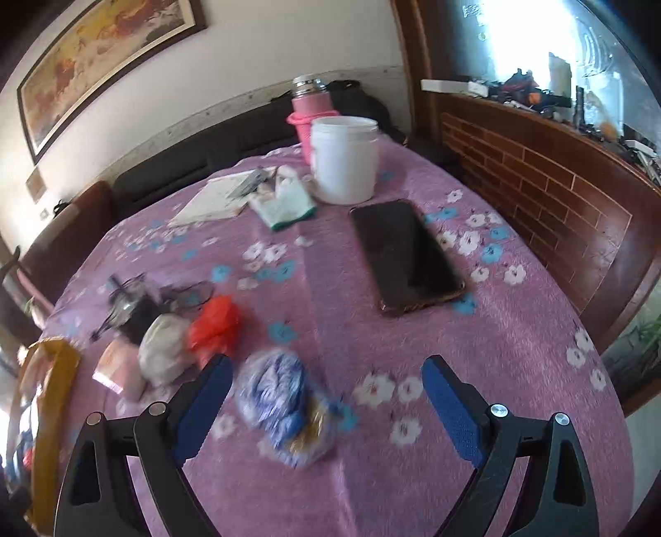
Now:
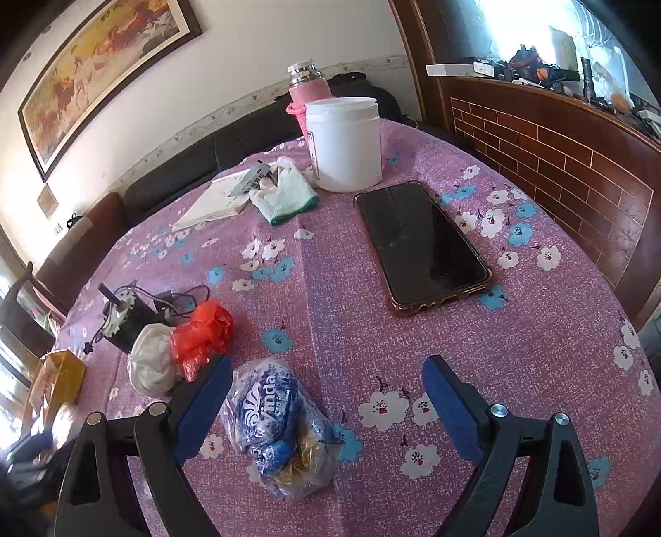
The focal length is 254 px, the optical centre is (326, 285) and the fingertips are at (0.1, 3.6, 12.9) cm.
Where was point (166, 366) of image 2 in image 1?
[178, 355]
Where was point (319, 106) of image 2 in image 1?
[324, 125]
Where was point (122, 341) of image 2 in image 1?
[131, 330]
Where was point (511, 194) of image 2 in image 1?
[488, 218]
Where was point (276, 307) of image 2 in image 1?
[279, 304]
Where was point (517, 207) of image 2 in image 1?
[491, 230]
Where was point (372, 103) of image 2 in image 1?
[373, 127]
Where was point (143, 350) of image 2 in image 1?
[156, 338]
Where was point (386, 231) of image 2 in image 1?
[377, 243]
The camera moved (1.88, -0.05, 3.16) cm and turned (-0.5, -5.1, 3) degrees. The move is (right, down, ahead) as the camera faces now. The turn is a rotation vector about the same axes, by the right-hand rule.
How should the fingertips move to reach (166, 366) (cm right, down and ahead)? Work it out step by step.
Match in image 1: (178, 355)
Lens distortion: too large to triangulate
Depth: about 15.5 cm
Right of the camera: about -11.9 cm
Down from the camera: about 6.1 cm
From the fingertips = (right, down, depth) - fingertips = (-11.9, 6.1, 15.5) - (0.1, 3.6, 12.9) = (-12.0, 2.5, 2.6) cm
Between the fingers? no
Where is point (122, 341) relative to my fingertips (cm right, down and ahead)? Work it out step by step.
Match in image 1: (131, 330)
Lens distortion: too large to triangulate
Depth: about 17.5 cm
Right of the camera: about -18.9 cm
Down from the camera: about 5.2 cm
From the fingertips = (right, down, depth) - fingertips = (-18.9, 5.2, 17.5) - (0.1, 3.6, 12.9) = (-19.0, 1.6, 4.6) cm
Between the fingers? no
